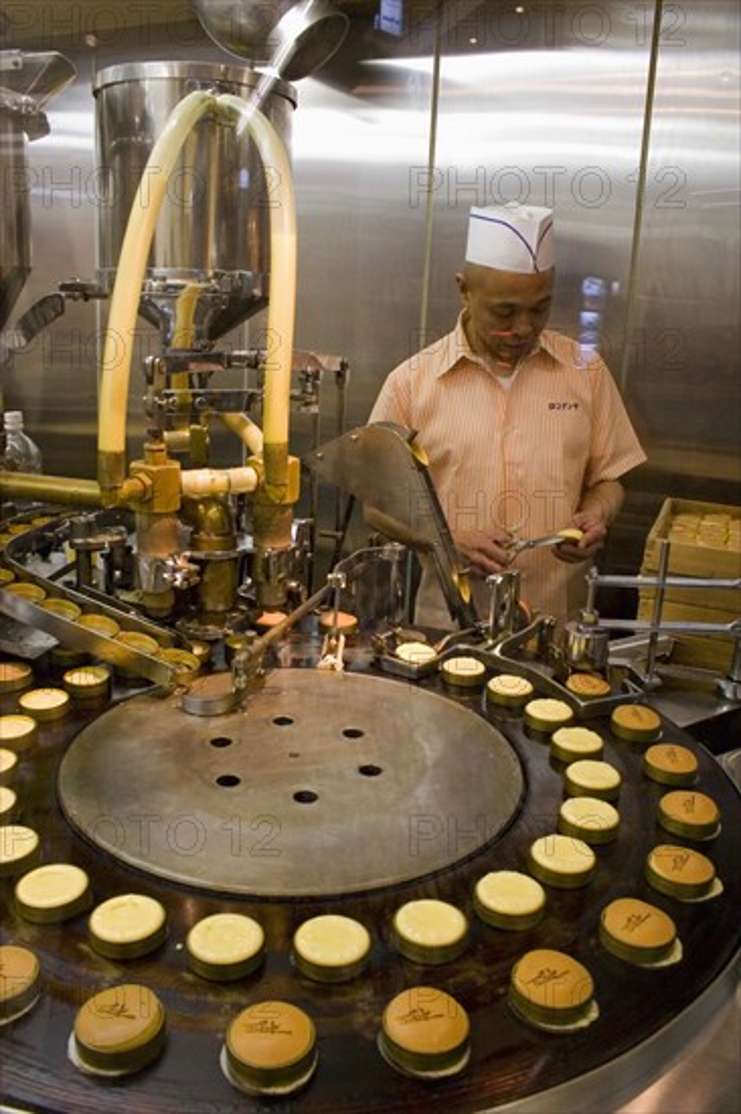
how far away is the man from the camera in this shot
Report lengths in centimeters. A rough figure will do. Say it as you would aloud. Three hundred fifty-three centimetres
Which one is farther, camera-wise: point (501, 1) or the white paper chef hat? Point (501, 1)
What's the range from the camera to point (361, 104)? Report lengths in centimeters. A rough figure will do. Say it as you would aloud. Four hundred twenty-nine centimetres
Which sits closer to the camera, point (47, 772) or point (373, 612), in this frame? Point (47, 772)
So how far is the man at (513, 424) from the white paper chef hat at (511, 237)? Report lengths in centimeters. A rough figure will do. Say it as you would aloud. Forty-nine centimetres
